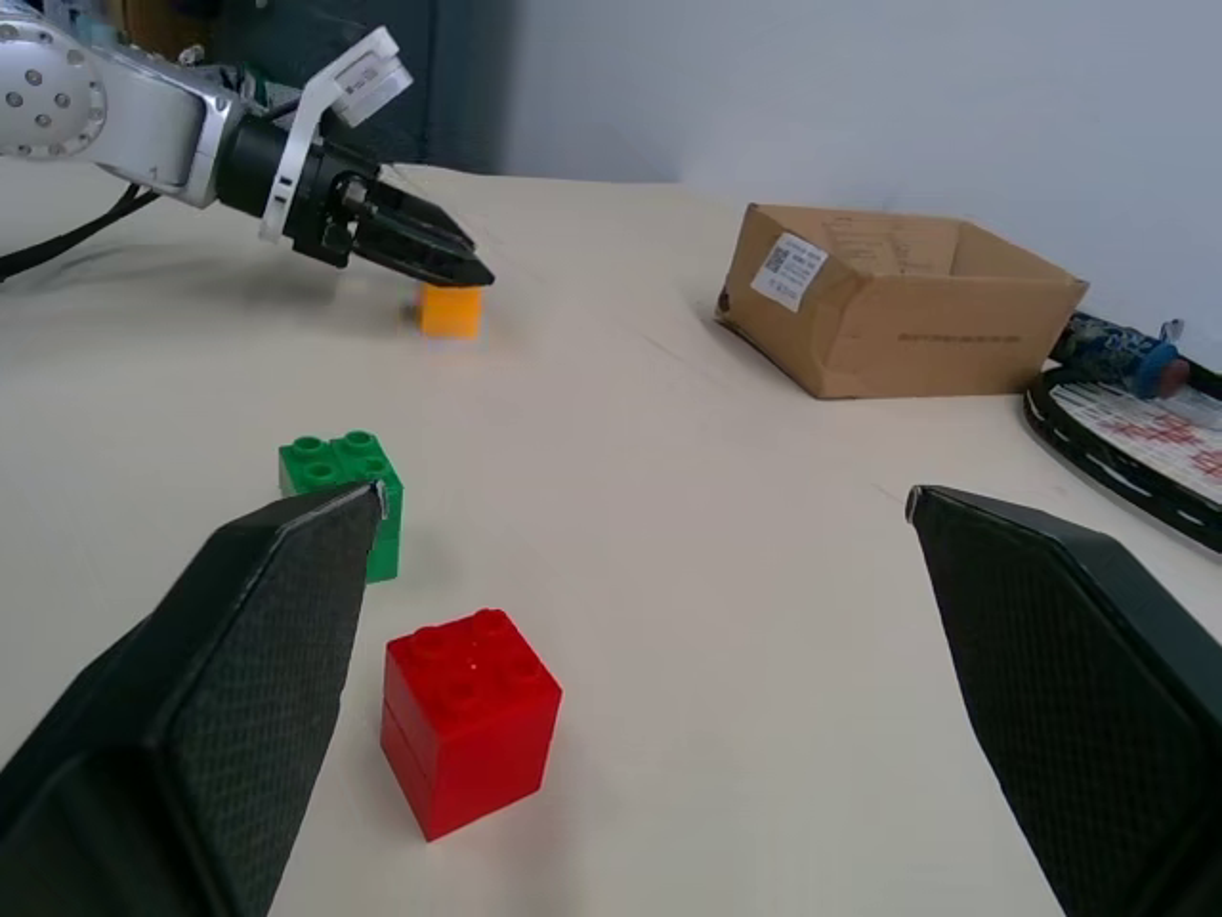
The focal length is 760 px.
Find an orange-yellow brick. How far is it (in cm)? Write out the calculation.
Position in the image: (447, 306)
Opposite edges: (421, 311), (480, 311)
Apparent size = 480 − 421 = 59 px
Real size ≈ 3.2 cm
Distance = focal length × real size / apparent size = 760 × 3.2 / 59 = 41.2 cm
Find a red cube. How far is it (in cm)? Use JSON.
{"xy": [468, 692], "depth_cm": 17.0}
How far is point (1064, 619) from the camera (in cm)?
6.9
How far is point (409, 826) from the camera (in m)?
0.18
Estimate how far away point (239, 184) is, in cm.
36.2
